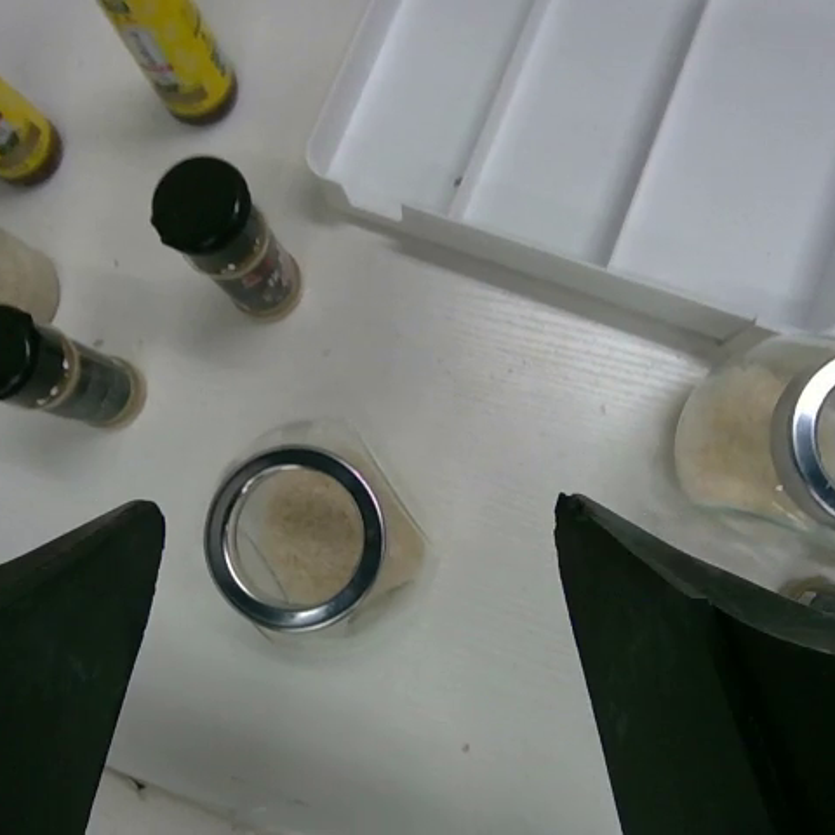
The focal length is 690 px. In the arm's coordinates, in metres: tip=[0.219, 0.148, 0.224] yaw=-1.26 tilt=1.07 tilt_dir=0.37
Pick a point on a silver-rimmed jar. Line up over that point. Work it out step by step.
Silver-rimmed jar: at (313, 547)
Where the gripper would land: (419, 535)
Error right in the picture ≈ -0.051 m
Error up in the picture ≈ -0.006 m
Picture right, in the arm's axes = (cos(yaw), sin(yaw)) = (cos(-1.26), sin(-1.26)) = (0.306, -0.952)
Picture up, in the arm's axes = (-sin(yaw), cos(yaw)) = (0.952, 0.306)
Move = error right × picture right + error up × picture up = -0.051 × (0.306, -0.952) + (-0.006) × (0.952, 0.306) = (-0.021, 0.047) m
Target = tip + move = (0.219, 0.148) + (-0.021, 0.047) = (0.198, 0.195) m
Distance to move = √((-0.021)² + 0.047²) = 0.051 m
Lined up before the move (within 0.02 m)? 0.051 ≥ 0.02, so no
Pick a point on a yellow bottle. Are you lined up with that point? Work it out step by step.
Yellow bottle: at (166, 35)
Where the gripper would land: (419, 535)
Error right in the picture ≈ -0.110 m
Error up in the picture ≈ 0.232 m
Picture right, in the arm's axes = (cos(yaw), sin(yaw)) = (cos(-1.26), sin(-1.26)) = (0.306, -0.952)
Picture up, in the arm's axes = (-sin(yaw), cos(yaw)) = (0.952, 0.306)
Move = error right × picture right + error up × picture up = -0.110 × (0.306, -0.952) + 0.232 × (0.952, 0.306) = (0.187, 0.176) m
Target = tip + move = (0.219, 0.148) + (0.187, 0.176) = (0.406, 0.324) m
Distance to move = √(0.187² + 0.176²) = 0.257 m
Lined up (within 0.02 m)? 0.257 ≥ 0.02, so no
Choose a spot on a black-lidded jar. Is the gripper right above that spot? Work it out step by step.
Black-lidded jar: at (4, 357)
Where the gripper would land: (419, 535)
Error right in the picture ≈ -0.157 m
Error up in the picture ≈ 0.068 m
Picture right, in the arm's axes = (cos(yaw), sin(yaw)) = (cos(-1.26), sin(-1.26)) = (0.306, -0.952)
Picture up, in the arm's axes = (-sin(yaw), cos(yaw)) = (0.952, 0.306)
Move = error right × picture right + error up × picture up = -0.157 × (0.306, -0.952) + 0.068 × (0.952, 0.306) = (0.017, 0.170) m
Target = tip + move = (0.219, 0.148) + (0.017, 0.170) = (0.236, 0.318) m
Distance to move = √(0.017² + 0.170²) = 0.171 m
Lined up (within 0.02 m)? 0.171 ≥ 0.02, so no
